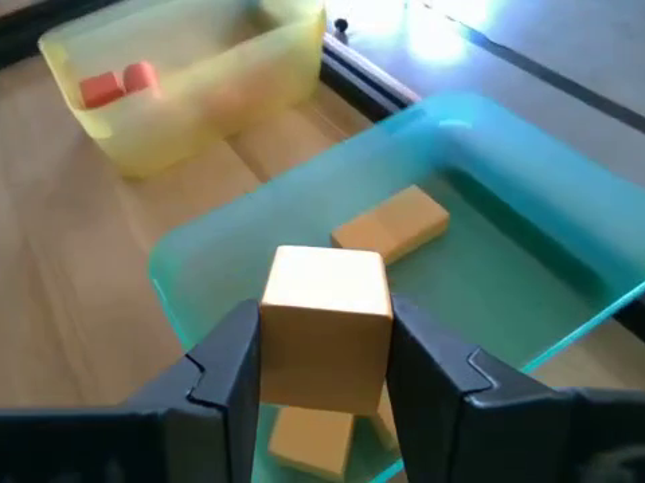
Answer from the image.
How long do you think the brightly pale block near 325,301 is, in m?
0.04 m.
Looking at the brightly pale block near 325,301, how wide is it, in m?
0.03 m.
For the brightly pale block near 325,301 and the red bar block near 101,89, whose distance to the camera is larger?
The red bar block.
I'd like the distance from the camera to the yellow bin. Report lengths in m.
0.29 m.
